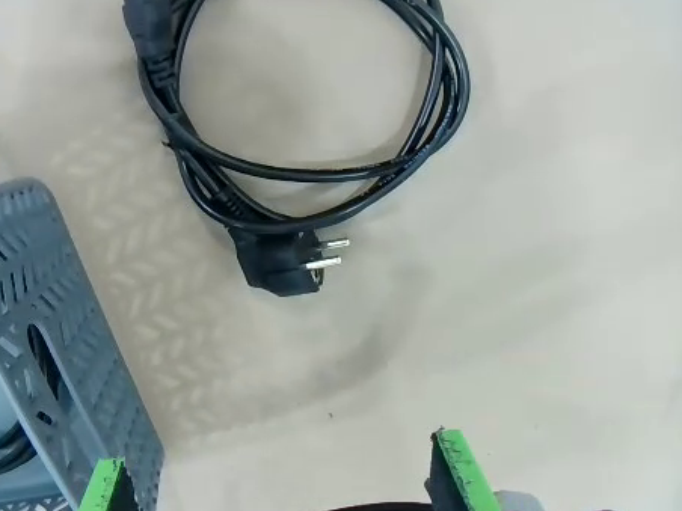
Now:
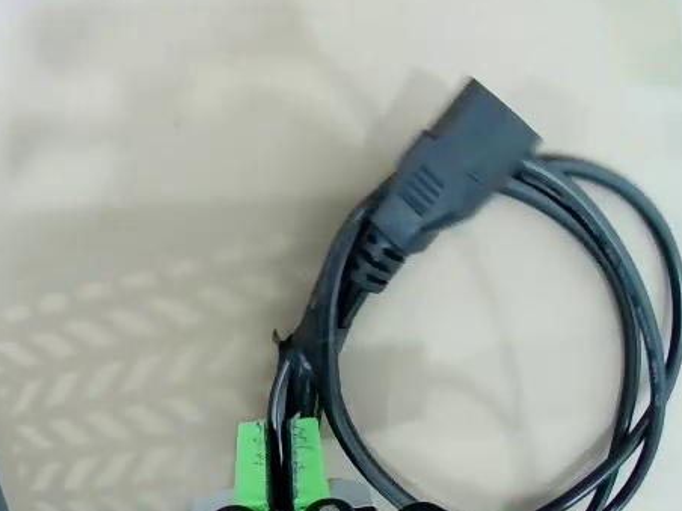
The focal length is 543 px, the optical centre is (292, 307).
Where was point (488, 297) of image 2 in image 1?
[355, 59]
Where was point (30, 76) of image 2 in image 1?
[55, 13]
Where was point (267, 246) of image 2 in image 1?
[210, 63]
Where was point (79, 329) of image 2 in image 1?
[115, 143]
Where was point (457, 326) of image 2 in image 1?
[341, 81]
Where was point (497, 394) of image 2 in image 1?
[386, 121]
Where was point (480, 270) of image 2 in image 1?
[344, 44]
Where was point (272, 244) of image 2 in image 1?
[212, 61]
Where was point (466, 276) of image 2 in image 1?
[336, 49]
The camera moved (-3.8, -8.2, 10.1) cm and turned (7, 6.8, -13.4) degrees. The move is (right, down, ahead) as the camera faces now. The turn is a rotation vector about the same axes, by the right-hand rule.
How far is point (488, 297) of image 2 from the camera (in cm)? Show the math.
Same point in image 1: (355, 59)
Lens distortion: too large to triangulate
Depth ~ 16.7 cm
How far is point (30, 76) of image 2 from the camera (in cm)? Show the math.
Same point in image 1: (55, 13)
Lens distortion: too large to triangulate
Depth ~ 13.8 cm
